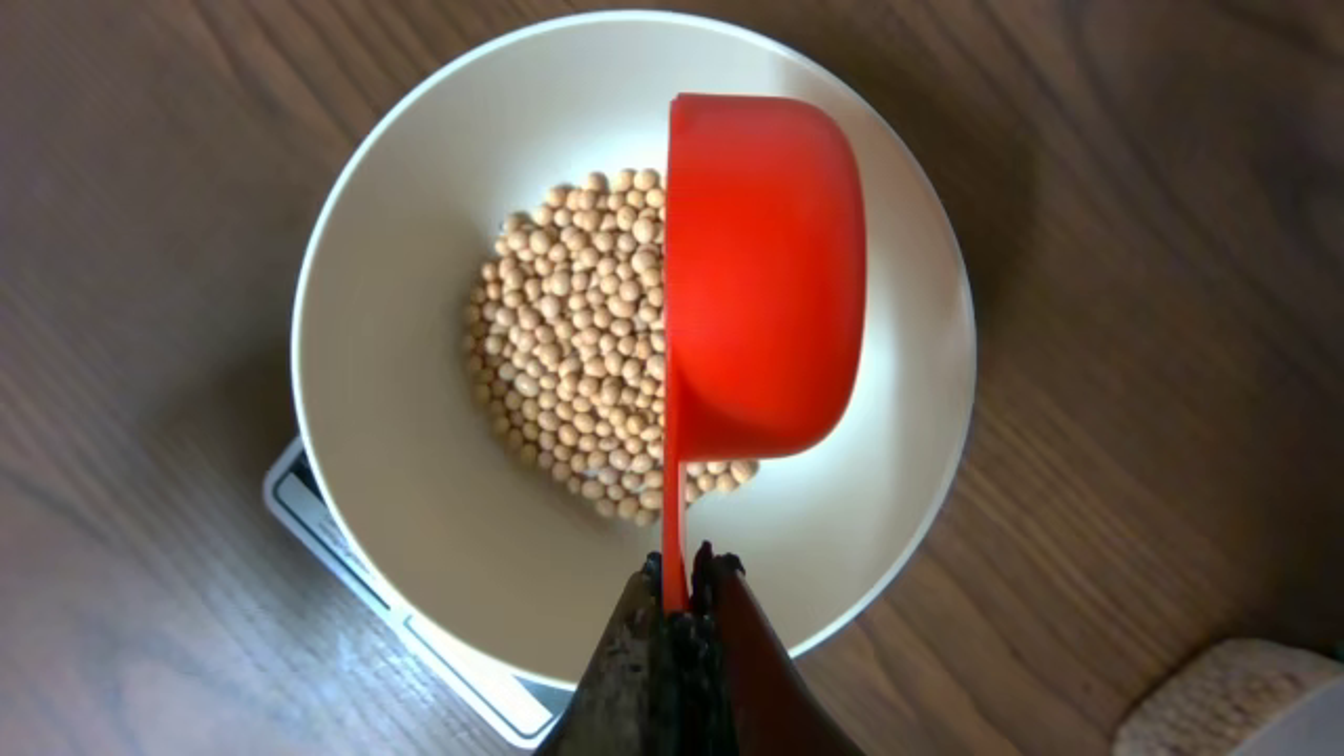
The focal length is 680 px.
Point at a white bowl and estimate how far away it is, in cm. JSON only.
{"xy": [538, 112], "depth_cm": 18.4}
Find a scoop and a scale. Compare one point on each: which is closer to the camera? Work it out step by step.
Scoop: pixel (767, 248), depth: about 9.0 cm
Scale: pixel (519, 706), depth: about 26.2 cm
Comparison: 9.0 < 26.2
Closer to the camera: scoop
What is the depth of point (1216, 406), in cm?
25.5
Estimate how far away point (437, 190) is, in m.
0.188
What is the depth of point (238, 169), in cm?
27.1
